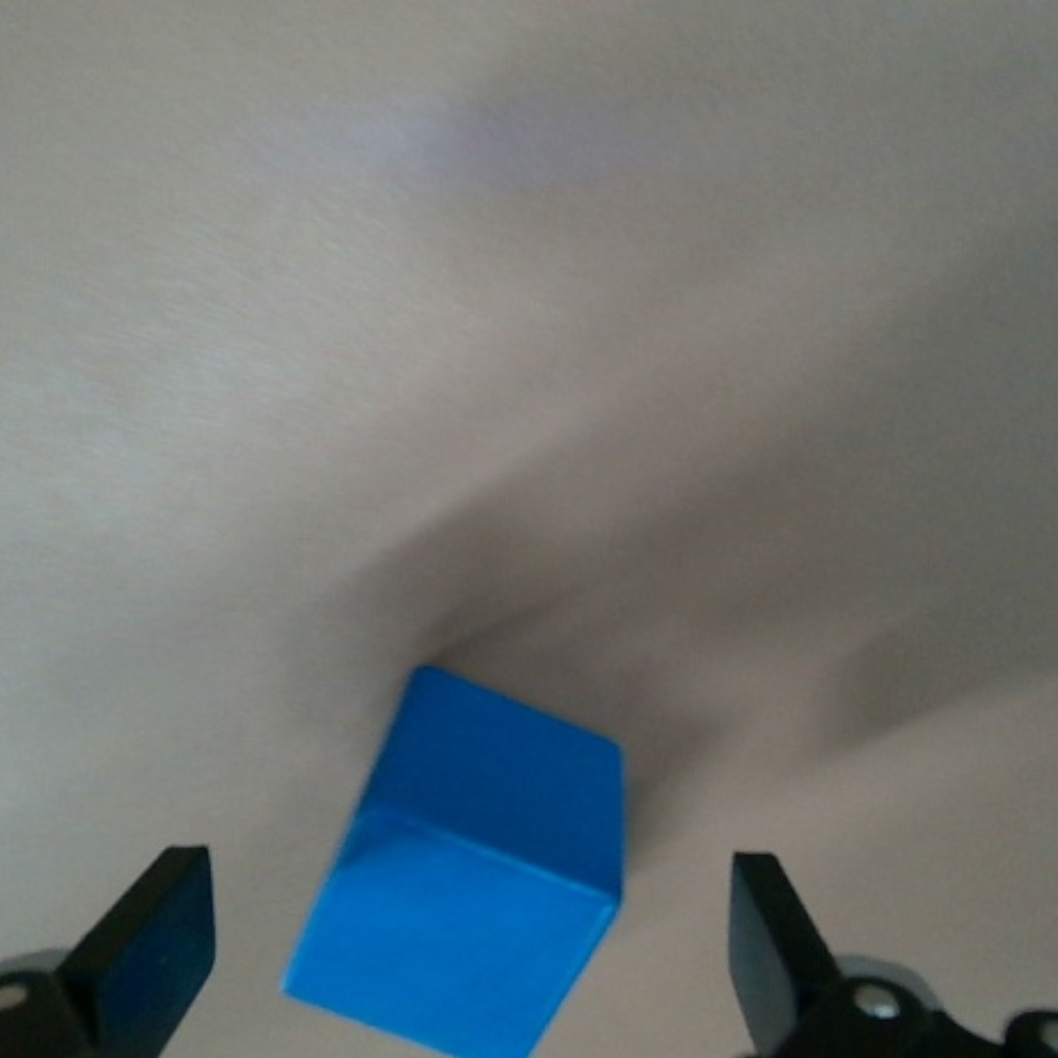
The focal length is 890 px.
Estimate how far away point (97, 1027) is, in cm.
11.1
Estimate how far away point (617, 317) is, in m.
0.161
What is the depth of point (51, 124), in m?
0.154
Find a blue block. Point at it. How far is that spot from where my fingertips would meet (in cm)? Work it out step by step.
Where the fingertips would meet: pixel (480, 876), depth ~ 16.4 cm
Blue block: pixel (470, 898), depth ~ 15.0 cm
Ahead = object depth - fingertip depth = 15.0 - 16.4 = -1.4 cm
Right of the fingertips ~ -0.1 cm
Down from the fingertips ~ -0.1 cm
Total distance = sqrt(ahead**2 + right**2 + down**2) = sqrt((-1.4)**2 + (-0.1)**2 + (-0.1)**2) = 1.4 cm
